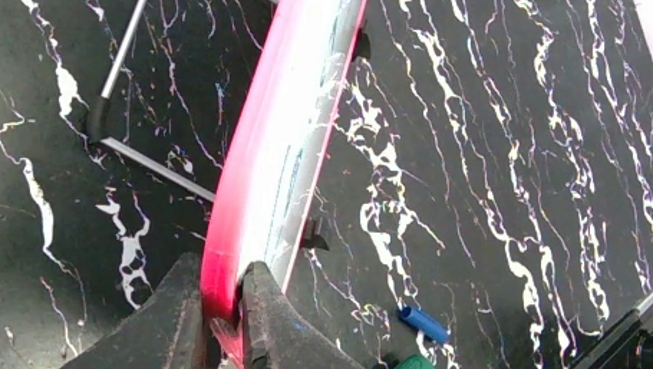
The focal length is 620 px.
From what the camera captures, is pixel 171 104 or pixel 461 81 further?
pixel 461 81

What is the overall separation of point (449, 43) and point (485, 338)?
0.249m

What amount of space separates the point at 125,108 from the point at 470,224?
0.308 m

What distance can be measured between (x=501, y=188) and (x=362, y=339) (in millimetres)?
211

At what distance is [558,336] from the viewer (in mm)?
594

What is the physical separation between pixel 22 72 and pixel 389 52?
0.946 ft

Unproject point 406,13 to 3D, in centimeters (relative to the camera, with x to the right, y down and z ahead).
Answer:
(6.4, -14.0, 52.6)

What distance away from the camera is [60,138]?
32.1 cm

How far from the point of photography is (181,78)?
377 millimetres

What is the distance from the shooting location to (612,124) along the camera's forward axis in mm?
720

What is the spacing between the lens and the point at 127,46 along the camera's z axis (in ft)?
1.166

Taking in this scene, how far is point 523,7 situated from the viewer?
64.3 centimetres

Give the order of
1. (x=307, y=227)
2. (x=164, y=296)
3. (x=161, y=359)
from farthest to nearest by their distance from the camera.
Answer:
(x=307, y=227) > (x=164, y=296) > (x=161, y=359)

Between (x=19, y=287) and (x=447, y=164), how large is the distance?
350 millimetres

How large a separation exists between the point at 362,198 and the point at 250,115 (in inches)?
13.78

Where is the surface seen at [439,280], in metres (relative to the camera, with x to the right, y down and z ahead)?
(0.086, 0.075, 0.501)

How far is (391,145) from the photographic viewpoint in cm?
48.9

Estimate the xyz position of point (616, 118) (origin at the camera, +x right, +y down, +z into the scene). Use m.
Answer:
(0.312, -0.072, 0.729)

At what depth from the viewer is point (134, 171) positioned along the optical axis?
34.6 centimetres

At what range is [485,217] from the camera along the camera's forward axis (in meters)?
0.552

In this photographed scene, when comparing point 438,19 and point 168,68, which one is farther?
point 438,19

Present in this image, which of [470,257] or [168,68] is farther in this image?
[470,257]

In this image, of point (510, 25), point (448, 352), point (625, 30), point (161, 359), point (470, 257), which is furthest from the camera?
point (625, 30)
